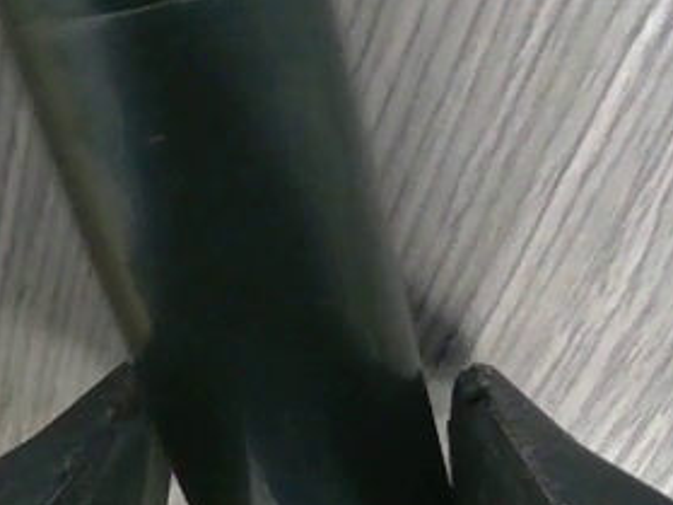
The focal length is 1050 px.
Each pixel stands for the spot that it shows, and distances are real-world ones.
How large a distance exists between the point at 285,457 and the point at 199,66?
4.6 cm

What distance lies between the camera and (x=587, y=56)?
0.126 m

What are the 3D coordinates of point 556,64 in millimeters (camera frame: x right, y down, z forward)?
(26, -23, 126)

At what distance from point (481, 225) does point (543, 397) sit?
3.3cm

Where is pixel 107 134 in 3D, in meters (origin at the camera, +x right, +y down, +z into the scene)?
(-0.021, -0.011, 0.096)

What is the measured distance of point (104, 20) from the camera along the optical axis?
0.091m

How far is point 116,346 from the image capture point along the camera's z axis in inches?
5.76

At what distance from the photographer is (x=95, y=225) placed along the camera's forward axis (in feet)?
0.344

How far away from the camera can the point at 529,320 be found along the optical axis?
0.148 m

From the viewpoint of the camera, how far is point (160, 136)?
9.6 cm

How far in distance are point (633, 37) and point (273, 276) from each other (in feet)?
0.178

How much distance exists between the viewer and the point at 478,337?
149 mm

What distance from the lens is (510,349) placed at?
15.1cm

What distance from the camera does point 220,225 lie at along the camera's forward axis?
100 millimetres

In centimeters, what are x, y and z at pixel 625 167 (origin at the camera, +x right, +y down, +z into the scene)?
(3.7, -1.1, 13.5)
